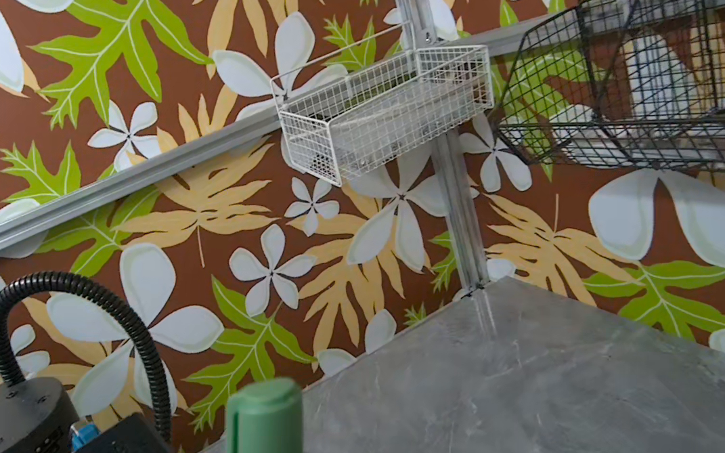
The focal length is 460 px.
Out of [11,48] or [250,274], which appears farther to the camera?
[250,274]

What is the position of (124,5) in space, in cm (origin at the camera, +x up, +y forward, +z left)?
(27.7, 55.9, 31.8)

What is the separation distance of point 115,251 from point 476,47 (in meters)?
0.578

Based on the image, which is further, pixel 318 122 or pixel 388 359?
pixel 388 359

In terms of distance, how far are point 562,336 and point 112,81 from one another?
71.3 cm

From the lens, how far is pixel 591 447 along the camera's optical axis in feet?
1.820

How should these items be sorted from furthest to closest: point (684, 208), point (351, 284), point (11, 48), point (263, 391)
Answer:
point (351, 284), point (684, 208), point (11, 48), point (263, 391)

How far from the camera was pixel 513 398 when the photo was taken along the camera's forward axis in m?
0.641

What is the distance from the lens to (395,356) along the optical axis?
30.42 inches

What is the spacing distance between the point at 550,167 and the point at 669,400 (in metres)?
0.301

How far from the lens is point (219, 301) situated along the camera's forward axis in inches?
27.62

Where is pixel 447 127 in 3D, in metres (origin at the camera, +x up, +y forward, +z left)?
(0.127, 0.677, -0.108)

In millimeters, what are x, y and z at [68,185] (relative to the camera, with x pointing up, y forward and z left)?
(54, 552, 401)

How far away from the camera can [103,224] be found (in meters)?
0.586

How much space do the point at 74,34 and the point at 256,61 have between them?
0.837 feet

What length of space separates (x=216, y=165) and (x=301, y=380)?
1.284 feet

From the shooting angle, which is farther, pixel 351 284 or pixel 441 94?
pixel 351 284

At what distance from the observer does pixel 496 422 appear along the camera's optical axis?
61.0 cm

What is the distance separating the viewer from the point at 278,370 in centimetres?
78.2

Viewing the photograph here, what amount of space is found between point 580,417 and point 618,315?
0.663 ft

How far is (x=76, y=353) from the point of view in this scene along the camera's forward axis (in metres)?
0.593

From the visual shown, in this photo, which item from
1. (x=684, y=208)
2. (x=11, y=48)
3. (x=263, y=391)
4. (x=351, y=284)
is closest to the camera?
(x=263, y=391)

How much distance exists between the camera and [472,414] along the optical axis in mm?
629
